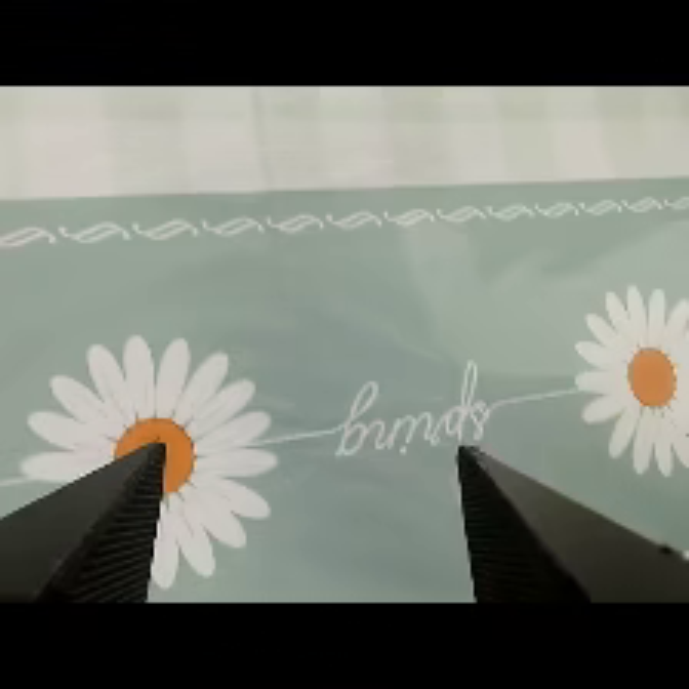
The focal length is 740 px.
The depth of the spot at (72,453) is 0.348 metres.
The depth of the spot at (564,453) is 0.447 metres.
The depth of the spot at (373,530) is 0.395 metres.
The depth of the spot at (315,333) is 0.402 metres.
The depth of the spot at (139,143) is 0.382 metres.
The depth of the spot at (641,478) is 0.464 metres.
